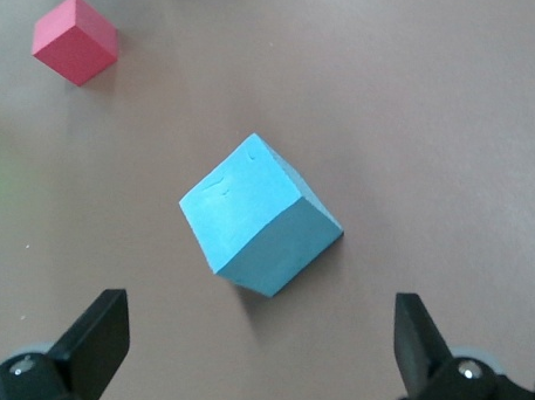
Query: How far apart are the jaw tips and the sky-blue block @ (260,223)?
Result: 7.7 centimeters
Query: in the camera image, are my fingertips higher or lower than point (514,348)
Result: higher
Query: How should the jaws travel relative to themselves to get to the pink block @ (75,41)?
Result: 21.5 centimeters to the left, 12.3 centimeters up, 32.3 centimeters forward
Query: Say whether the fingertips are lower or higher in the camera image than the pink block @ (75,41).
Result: lower
